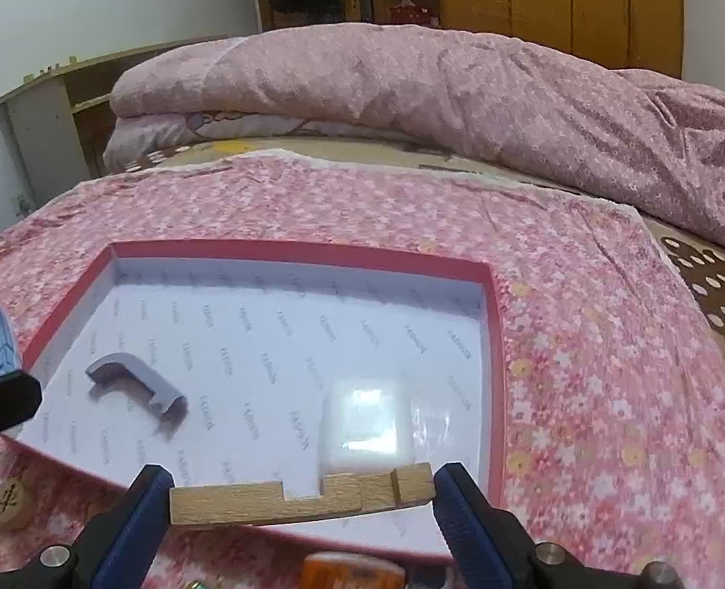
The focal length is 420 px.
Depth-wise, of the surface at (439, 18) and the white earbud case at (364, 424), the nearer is the white earbud case at (364, 424).
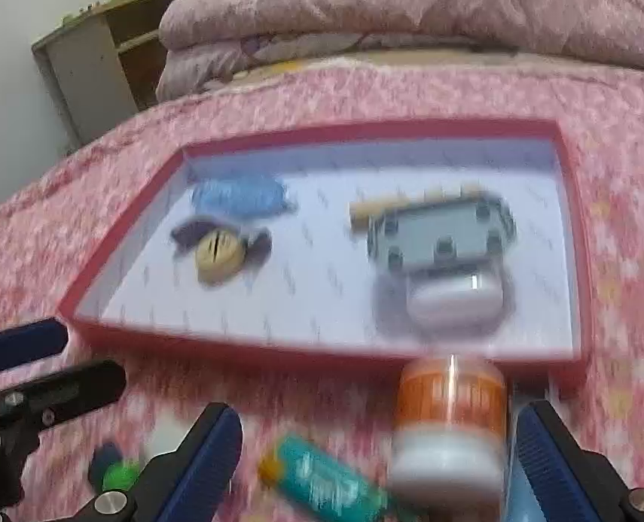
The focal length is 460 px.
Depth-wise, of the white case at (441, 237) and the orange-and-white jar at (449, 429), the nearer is the orange-and-white jar.
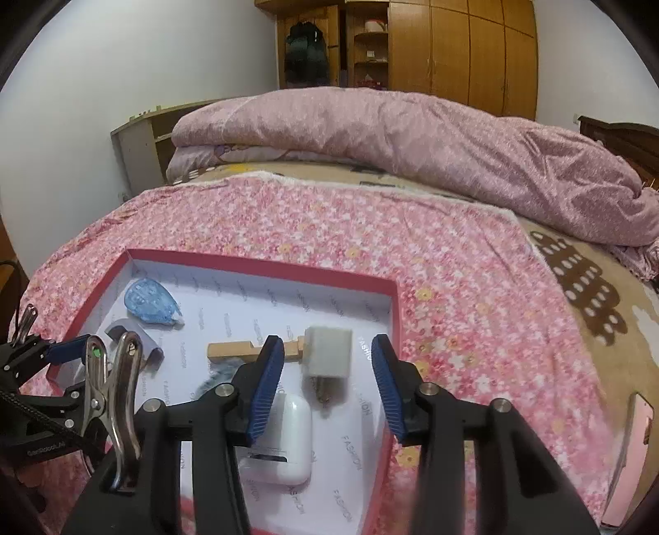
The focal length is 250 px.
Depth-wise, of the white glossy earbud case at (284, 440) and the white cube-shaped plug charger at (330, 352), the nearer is the white glossy earbud case.
